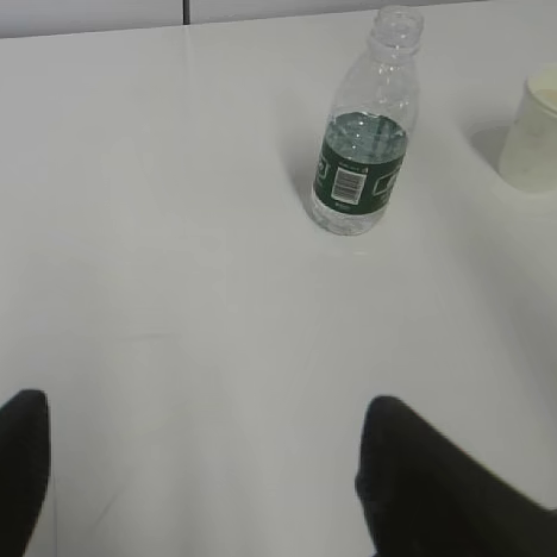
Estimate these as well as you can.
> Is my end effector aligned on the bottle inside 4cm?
No
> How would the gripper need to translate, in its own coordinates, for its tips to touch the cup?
Right: 25.7cm, up: 1.1cm and forward: 35.8cm
